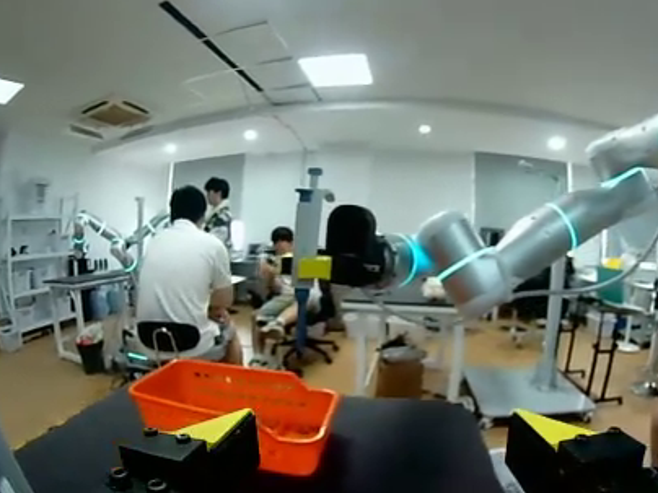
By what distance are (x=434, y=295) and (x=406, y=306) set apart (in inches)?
6.36

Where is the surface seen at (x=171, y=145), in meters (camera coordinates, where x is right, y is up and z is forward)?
(-2.444, 1.591, 4.798)

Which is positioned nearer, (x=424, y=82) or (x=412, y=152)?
(x=424, y=82)

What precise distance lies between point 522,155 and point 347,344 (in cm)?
402.9

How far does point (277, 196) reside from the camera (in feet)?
18.50

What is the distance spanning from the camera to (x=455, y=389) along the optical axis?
1.67m

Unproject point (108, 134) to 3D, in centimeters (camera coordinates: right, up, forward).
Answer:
(-315.6, 166.0, 399.1)

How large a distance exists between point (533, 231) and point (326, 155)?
5085 mm

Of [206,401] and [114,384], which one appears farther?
[114,384]

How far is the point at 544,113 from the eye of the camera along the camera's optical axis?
10.455 ft

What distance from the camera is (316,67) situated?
281.4 centimetres

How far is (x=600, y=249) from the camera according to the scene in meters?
4.53

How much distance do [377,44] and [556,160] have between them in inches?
157.47

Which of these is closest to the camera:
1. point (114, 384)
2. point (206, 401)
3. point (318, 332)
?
point (206, 401)

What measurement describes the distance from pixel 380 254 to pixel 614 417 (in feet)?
7.39

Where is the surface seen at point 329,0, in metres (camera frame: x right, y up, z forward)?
(-0.064, 1.642, 1.876)

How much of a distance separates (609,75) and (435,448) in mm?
3294

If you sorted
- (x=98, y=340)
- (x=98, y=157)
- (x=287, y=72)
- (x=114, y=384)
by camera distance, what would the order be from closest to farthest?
(x=114, y=384) < (x=98, y=340) < (x=287, y=72) < (x=98, y=157)

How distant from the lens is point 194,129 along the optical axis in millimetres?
4131

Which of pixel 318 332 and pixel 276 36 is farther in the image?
pixel 318 332

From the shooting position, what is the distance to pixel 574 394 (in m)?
1.70

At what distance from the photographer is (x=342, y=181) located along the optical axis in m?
5.33

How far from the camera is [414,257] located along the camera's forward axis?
587 millimetres
